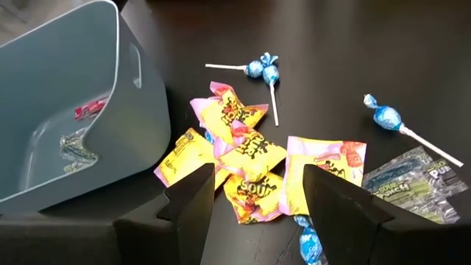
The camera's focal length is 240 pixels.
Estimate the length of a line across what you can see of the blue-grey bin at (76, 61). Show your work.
True size ≈ 20.4 cm
Edges: (36, 28), (96, 187)
Size in the image = √((96 − 36)² + (187 − 28)²) = 170 px
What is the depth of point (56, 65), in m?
0.32
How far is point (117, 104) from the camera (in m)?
0.20
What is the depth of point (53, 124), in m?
0.39
